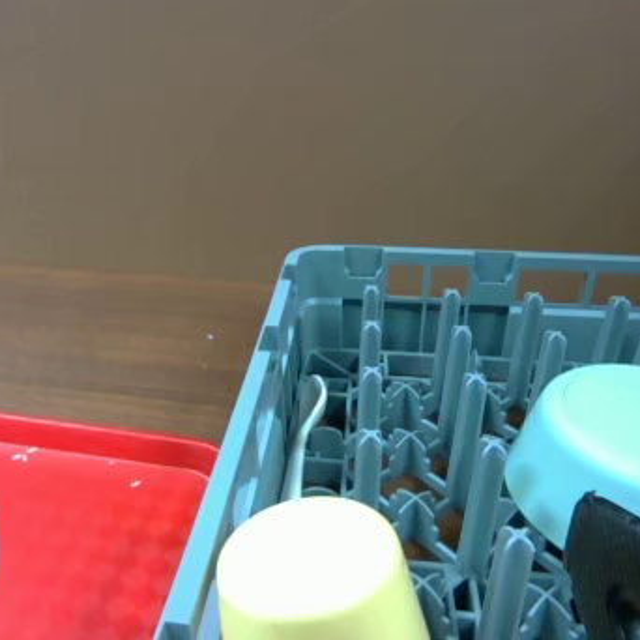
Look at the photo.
- hand lateral shift for the cup at x=315, y=584: Right: 1.0 centimetres.
- forward gripper travel left to the cup at x=315, y=584: 4.8 centimetres.
